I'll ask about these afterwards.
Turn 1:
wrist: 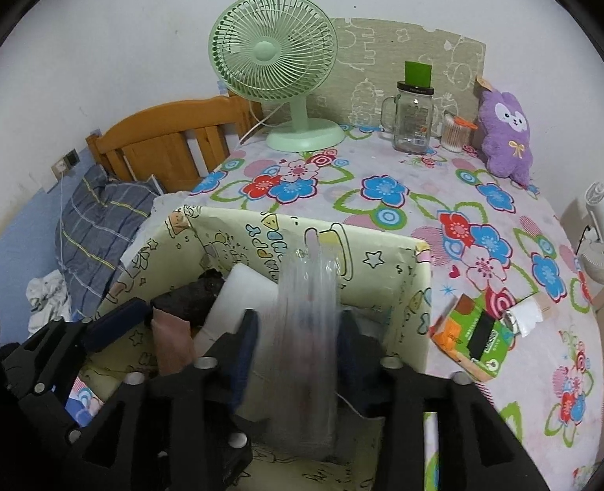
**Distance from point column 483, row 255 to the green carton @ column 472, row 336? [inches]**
5.1

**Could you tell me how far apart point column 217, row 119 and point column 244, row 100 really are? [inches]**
4.6

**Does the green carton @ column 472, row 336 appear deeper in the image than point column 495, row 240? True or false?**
false

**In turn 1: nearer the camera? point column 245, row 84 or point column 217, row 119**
point column 245, row 84

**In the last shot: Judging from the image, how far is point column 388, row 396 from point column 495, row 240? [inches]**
12.2

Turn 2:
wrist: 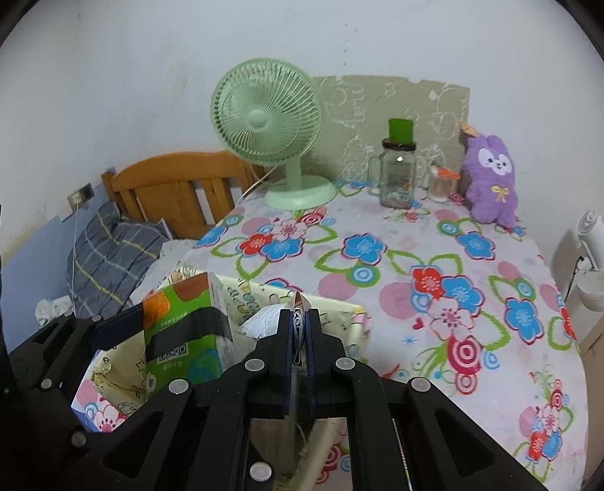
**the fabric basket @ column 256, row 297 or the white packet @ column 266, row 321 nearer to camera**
white packet

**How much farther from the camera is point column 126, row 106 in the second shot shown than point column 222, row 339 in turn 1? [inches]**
23.3

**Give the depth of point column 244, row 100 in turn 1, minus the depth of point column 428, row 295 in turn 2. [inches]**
9.5

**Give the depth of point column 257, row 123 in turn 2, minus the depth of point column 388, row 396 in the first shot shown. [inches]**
12.6

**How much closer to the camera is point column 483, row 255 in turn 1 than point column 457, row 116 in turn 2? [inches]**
7.5

